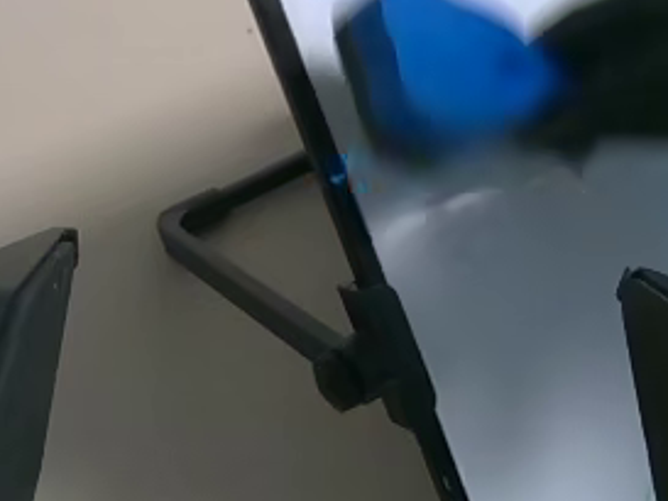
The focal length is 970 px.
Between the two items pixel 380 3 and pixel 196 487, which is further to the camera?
pixel 196 487

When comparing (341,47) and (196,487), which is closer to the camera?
(341,47)

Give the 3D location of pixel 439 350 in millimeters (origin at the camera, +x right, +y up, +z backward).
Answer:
(23, -22, -220)

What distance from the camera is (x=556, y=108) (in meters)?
0.208

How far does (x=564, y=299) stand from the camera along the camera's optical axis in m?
0.236

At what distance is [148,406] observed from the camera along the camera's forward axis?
28.0cm

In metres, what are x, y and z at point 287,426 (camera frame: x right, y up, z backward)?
(-0.014, -0.051, -0.283)

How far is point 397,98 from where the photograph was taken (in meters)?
0.189

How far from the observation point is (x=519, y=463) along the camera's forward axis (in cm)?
23.6

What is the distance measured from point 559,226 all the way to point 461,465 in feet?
0.199

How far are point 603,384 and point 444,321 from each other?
5.3 centimetres

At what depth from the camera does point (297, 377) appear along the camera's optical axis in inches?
11.47

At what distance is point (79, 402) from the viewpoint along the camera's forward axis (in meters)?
0.278

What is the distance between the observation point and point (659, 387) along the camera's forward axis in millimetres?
116

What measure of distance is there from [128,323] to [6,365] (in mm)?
205

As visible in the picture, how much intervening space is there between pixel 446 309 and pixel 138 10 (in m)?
0.189

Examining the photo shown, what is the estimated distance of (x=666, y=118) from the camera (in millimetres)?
203

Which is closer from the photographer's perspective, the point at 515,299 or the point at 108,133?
the point at 515,299

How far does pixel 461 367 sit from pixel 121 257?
12.7 centimetres

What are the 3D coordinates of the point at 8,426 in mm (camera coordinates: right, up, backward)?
(-31, -17, -91)

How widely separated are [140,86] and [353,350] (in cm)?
16.4
